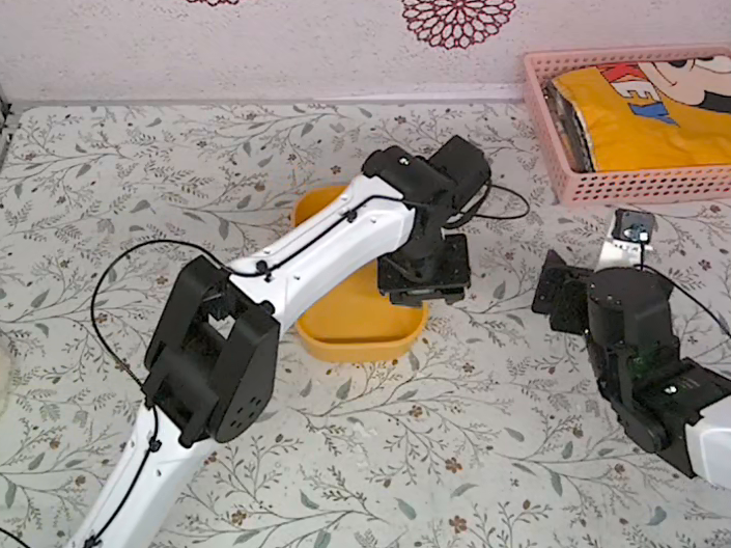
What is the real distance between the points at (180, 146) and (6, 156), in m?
0.27
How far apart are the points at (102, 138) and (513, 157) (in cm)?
63.7
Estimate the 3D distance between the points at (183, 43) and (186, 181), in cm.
22.0
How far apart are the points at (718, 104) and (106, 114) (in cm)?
93.8
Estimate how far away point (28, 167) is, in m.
1.17
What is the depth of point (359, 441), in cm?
89.5
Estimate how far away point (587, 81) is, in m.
1.16
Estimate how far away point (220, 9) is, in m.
1.15
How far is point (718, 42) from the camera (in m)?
1.20
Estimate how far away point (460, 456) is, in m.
0.89
